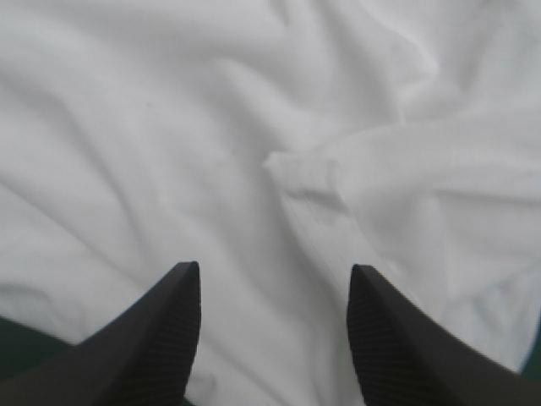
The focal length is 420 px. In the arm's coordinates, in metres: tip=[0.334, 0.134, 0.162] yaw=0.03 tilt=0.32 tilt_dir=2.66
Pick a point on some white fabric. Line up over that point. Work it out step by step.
White fabric: at (147, 110)
Spot straight below the gripper: (314, 228)
Gap right in the picture ≈ -0.082 m
Gap up in the picture ≈ 0.048 m
Picture right, in the arm's axes = (cos(yaw), sin(yaw)) = (cos(0.03), sin(0.03)) = (1.000, 0.030)
Picture up, in the arm's axes = (-sin(yaw), cos(yaw)) = (-0.030, 1.000)
Move = gap right × picture right + gap up × picture up = -0.082 × (1.000, 0.030) + 0.048 × (-0.030, 1.000) = (-0.083, 0.046) m
New position = tip + move = (0.334, 0.134) + (-0.083, 0.046) = (0.251, 0.180) m
Length of the move = √((-0.083)² + 0.046²) = 0.095 m
Lined up to begin with (within 0.02 m)? 0.095 ≥ 0.02, so no
